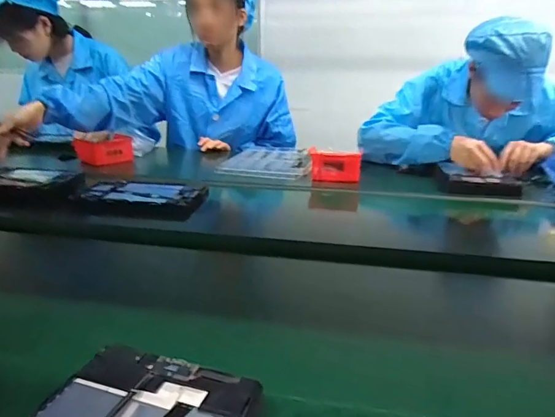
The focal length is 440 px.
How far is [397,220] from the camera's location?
136.1cm

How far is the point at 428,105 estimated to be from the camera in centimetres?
121.1

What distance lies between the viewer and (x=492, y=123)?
117.6 cm

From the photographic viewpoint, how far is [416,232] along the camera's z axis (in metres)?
1.350

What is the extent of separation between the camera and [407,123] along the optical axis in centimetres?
118.5

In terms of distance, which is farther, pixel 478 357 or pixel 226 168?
pixel 226 168

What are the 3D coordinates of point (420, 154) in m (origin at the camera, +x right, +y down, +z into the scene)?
(0.353, -0.132, 1.079)

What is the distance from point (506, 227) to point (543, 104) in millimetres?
349

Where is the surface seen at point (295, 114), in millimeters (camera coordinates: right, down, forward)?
(100, -518, 2412)

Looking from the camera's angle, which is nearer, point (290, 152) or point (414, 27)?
point (290, 152)

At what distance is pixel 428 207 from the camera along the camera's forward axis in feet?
4.321

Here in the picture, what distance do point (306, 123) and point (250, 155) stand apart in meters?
1.218

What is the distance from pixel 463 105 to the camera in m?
1.198

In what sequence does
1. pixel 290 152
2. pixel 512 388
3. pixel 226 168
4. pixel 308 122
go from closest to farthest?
pixel 512 388 < pixel 226 168 < pixel 290 152 < pixel 308 122

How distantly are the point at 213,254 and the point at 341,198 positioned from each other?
1.617 ft

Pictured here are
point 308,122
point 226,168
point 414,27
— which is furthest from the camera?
point 308,122

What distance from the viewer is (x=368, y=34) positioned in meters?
2.123

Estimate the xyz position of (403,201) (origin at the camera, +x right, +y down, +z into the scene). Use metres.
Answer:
(0.387, -0.022, 1.344)

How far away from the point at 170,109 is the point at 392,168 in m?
0.734

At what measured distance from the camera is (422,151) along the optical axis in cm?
107.3

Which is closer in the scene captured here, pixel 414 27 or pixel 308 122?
pixel 414 27

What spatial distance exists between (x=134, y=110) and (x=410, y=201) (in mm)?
892

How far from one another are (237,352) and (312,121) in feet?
4.606
